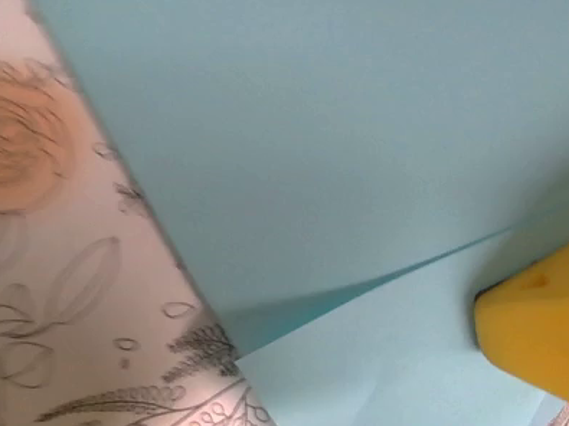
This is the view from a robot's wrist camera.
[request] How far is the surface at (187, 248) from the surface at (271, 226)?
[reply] The distance of the surface at (187, 248) from the surface at (271, 226) is about 2.0 cm.
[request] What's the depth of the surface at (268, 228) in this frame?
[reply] The distance from the camera to the surface at (268, 228) is 13.0 cm.
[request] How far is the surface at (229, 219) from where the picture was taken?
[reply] The distance between the lens and the surface at (229, 219) is 12.9 cm.
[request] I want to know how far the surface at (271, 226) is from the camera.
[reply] From where the picture was taken, the surface at (271, 226) is about 13.0 cm away.
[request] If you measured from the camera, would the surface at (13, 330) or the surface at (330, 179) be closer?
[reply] Of the surface at (13, 330) and the surface at (330, 179), the camera is closer to the surface at (13, 330).
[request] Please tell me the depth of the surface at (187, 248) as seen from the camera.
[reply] From the lens, the surface at (187, 248) is about 12.5 cm away.
